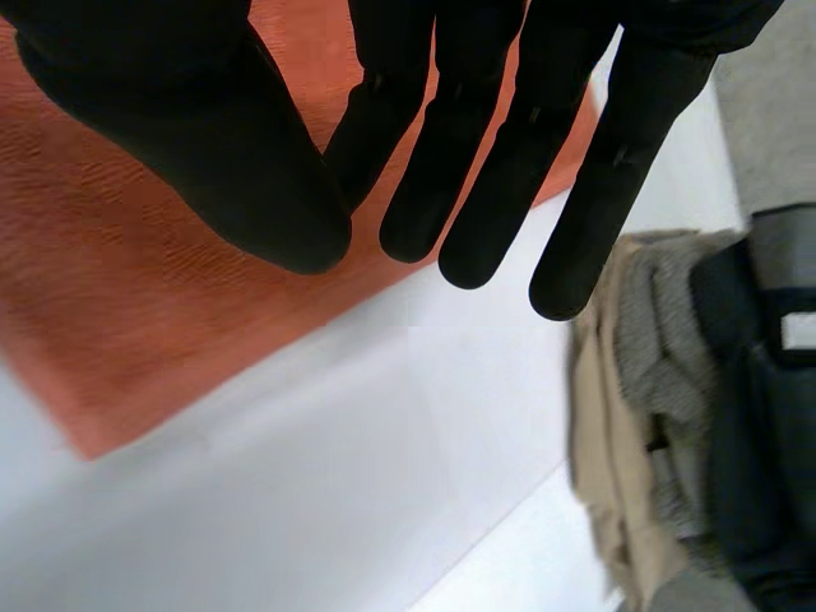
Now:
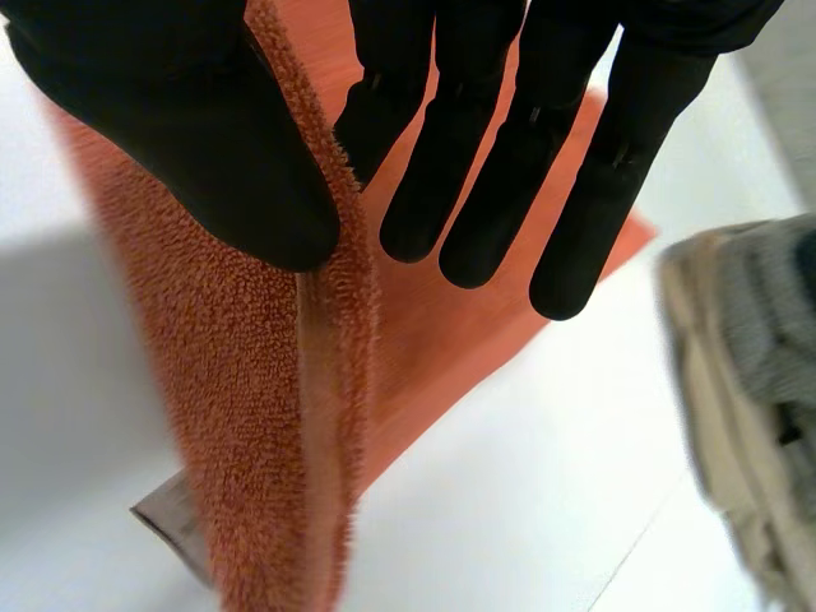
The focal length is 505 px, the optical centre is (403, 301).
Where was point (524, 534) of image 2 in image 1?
[371, 514]
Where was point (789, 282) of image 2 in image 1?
[682, 300]
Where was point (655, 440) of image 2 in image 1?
[532, 434]
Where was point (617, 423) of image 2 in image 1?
[494, 415]
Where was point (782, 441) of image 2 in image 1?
[649, 448]
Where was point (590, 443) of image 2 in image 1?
[461, 431]
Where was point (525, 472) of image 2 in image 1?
[383, 454]
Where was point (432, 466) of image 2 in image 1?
[279, 441]
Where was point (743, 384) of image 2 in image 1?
[625, 391]
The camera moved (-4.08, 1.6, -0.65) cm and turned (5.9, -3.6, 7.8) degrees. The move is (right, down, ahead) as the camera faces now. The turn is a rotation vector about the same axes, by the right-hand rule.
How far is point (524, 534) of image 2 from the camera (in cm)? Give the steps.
Match in image 1: (371, 514)
Lens distortion: small
Corrected for the turn = (371, 514) rotated by (-5.9, 3.6, -7.8) degrees = (436, 578)
Disparity in x = 436 − 524 = -88 px
Pixels from centre = 436 − 403 = 33 px
Depth = (focal length × move right − pixels from centre × move ahead) ÷ disparity = (505 × (-4.08) − 33 × (-0.65)) ÷ (-88) = (-2060.4 − (-21.45)) ÷ (-88) = -2038.95 ÷ (-88) = 23.2 cm
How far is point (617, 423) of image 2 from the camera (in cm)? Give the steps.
Match in image 1: (494, 415)
Lens distortion: small
Corrected for the turn = (494, 415) rotated by (-5.9, 3.6, -7.8) degrees = (549, 457)
Disparity in x = 549 − 617 = -68 px
Pixels from centre = 549 − 403 = 146 px
Depth = (focal length × move right − pixels from centre × move ahead) ÷ disparity = (505 × (-4.08) − 146 × (-0.65)) ÷ (-68) = (-2060.4 − (-94.9)) ÷ (-68) = -1965.5 ÷ (-68) = 28.9 cm
